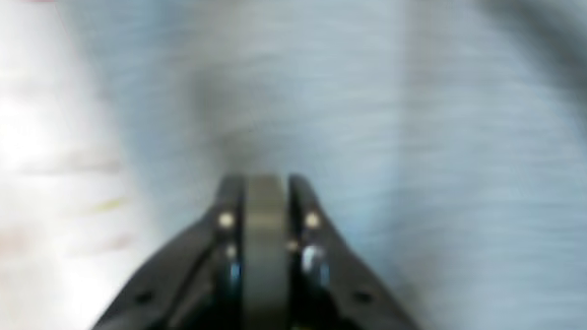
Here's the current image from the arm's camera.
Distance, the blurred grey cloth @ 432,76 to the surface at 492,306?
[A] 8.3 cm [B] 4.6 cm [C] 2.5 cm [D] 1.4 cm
[A]
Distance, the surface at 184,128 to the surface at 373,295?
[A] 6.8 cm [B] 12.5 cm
[B]
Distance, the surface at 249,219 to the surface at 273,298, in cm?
1.8 cm
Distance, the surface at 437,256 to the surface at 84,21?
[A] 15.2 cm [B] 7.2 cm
[A]
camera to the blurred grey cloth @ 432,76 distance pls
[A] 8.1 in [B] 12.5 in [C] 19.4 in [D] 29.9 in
[A]
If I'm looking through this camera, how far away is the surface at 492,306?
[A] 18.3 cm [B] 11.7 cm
[A]
